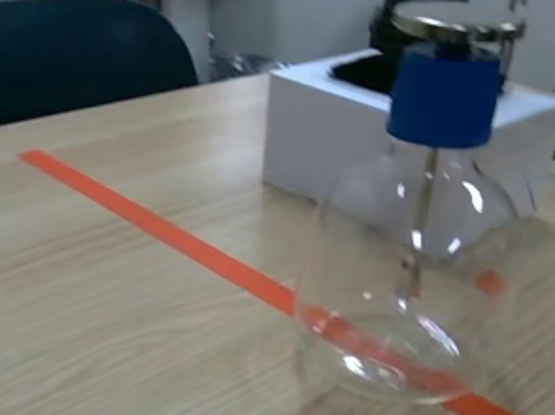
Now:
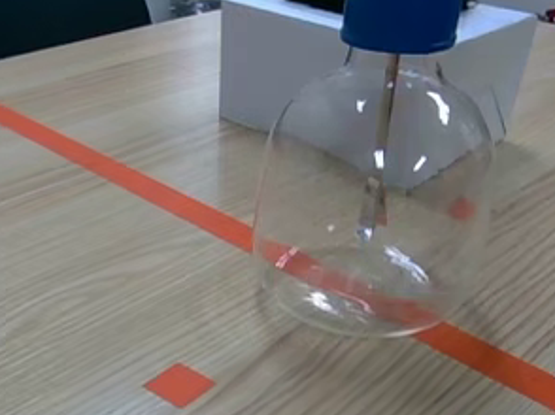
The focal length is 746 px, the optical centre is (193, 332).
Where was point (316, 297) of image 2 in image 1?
[350, 361]
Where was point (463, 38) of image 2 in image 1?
[498, 125]
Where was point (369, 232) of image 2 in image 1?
[403, 304]
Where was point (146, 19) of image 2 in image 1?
[193, 80]
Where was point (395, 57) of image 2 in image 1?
[434, 150]
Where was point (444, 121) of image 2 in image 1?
[477, 209]
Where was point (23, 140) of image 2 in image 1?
[77, 195]
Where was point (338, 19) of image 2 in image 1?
[382, 101]
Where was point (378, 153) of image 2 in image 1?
[416, 234]
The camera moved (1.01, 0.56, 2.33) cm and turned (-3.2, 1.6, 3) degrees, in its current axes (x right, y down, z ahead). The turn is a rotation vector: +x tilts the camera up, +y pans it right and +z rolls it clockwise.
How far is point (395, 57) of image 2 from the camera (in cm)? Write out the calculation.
In image 1: (434, 150)
Lens distortion: small
Without the rotation = (434, 150) rotated by (3.2, -1.6, -3) degrees = (404, 95)
Shift in y = 95 - 57 = 38 px
Pixels from centre = 95 - 332 = -237 px
Depth = (focal length · move down - pixels from centre · move ahead) / shift = (746 · 0.56 - (-237) · 2.33) / 38 = (417.76 - (-552.21)) / 38 = 969.97 / 38 = 25.5 cm
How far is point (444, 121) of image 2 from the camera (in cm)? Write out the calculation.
In image 1: (477, 209)
Lens distortion: small
Without the rotation = (477, 209) rotated by (3.2, -1.6, -3) degrees = (449, 153)
Shift in y = 153 - 121 = 32 px
Pixels from centre = 153 - 332 = -179 px
Depth = (focal length · move down - pixels from centre · move ahead) / shift = (746 · 0.56 - (-179) · 2.33) / 32 = (417.76 - (-417.07)) / 32 = 834.83 / 32 = 26.1 cm
